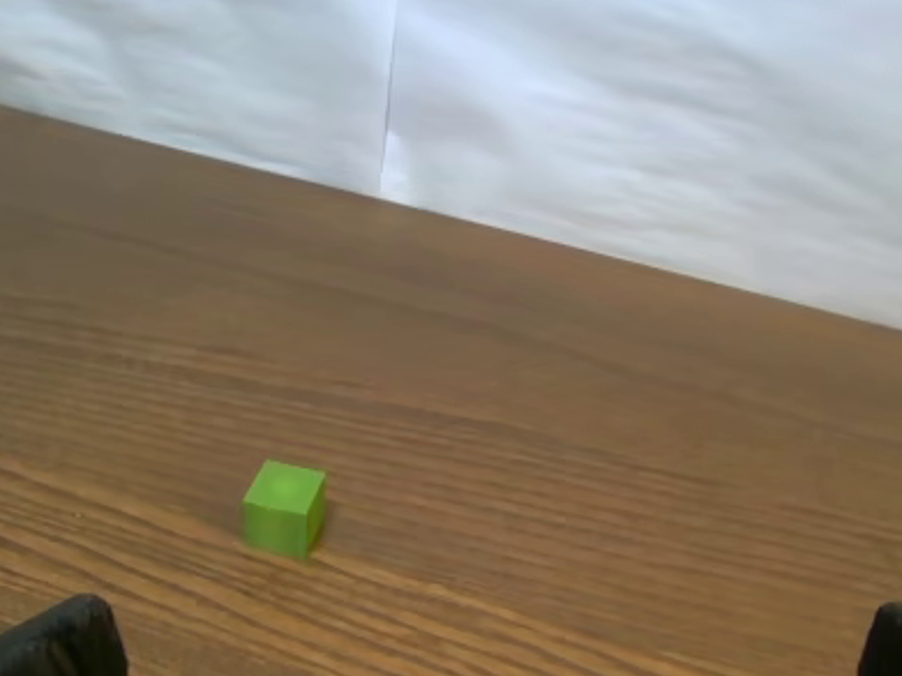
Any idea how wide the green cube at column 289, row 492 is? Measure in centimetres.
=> Roughly 3.2 centimetres
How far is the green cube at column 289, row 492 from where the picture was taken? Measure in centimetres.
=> Roughly 31.3 centimetres
